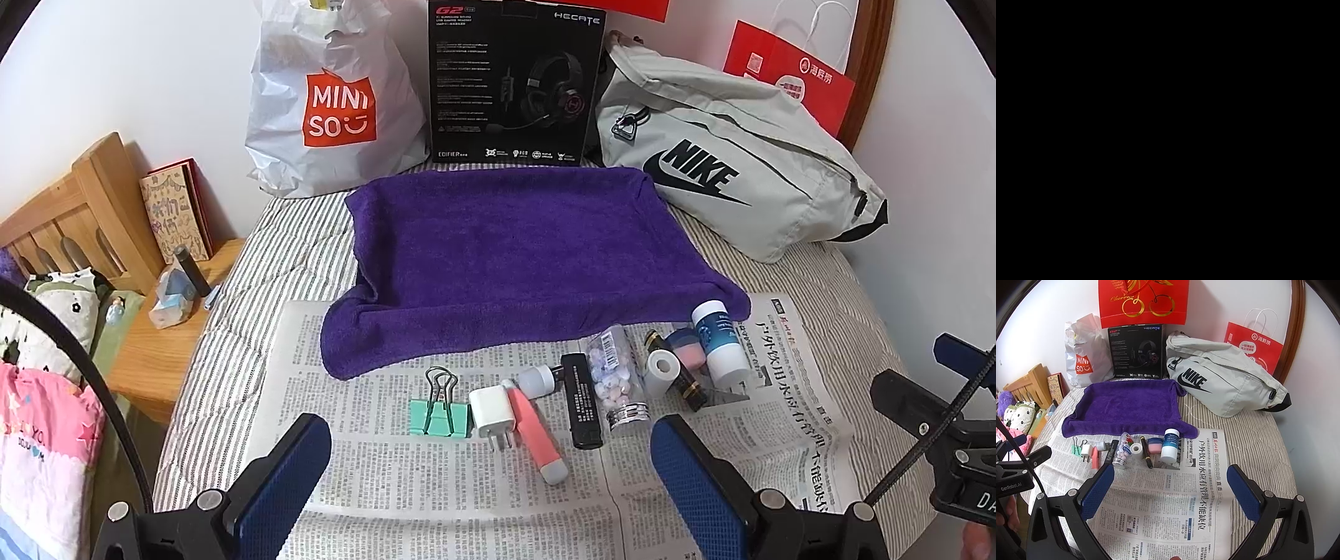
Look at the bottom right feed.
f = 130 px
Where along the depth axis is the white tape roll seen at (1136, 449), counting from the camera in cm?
29.5 cm.
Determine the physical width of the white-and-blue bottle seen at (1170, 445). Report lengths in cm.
3.5 cm.
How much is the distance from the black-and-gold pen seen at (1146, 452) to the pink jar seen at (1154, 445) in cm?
2.8 cm.
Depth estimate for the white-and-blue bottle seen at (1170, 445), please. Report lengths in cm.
29.1 cm.
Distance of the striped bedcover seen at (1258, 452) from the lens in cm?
31.9 cm.
